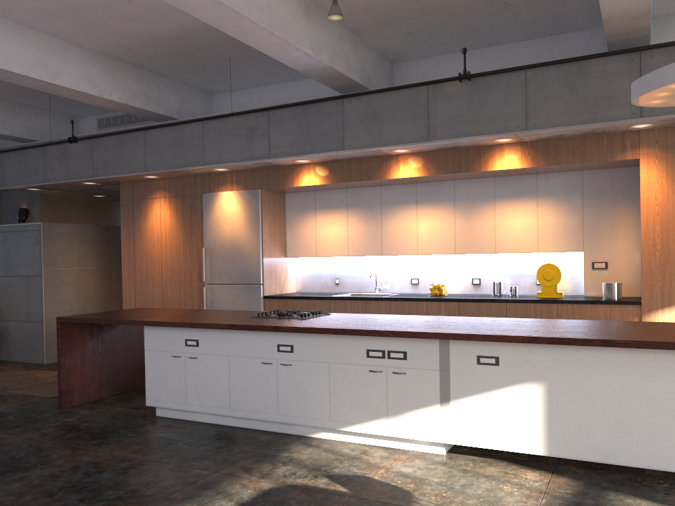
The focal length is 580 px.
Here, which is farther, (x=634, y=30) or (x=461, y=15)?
(x=461, y=15)

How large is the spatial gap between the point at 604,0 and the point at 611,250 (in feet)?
9.04

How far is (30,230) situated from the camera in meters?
8.90

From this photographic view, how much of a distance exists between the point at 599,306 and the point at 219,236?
4.81 meters

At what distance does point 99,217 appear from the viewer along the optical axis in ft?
32.6

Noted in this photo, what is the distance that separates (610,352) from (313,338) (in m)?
2.29

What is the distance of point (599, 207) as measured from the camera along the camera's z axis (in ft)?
20.9

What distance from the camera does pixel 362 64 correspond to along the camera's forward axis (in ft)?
21.6

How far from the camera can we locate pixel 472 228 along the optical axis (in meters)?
6.98

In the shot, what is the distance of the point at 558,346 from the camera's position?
403 cm

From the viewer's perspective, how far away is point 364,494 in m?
3.75

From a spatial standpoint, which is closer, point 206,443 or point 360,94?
point 206,443

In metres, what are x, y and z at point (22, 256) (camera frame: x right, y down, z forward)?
(-5.24, -0.14, 9.00)

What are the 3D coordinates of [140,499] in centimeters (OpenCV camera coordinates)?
(-142, 150, 374)

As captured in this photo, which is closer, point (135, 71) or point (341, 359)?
point (341, 359)

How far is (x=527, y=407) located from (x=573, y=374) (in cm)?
40

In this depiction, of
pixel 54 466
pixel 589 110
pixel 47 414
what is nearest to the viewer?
pixel 54 466

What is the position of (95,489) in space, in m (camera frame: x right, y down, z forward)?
(-1.78, 1.50, 3.91)

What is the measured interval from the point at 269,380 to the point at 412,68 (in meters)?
4.34

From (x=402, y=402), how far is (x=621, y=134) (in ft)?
11.4

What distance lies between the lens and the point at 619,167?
6.26m

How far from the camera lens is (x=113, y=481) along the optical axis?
404 centimetres

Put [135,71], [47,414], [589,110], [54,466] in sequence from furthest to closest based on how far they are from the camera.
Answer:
[135,71], [47,414], [589,110], [54,466]
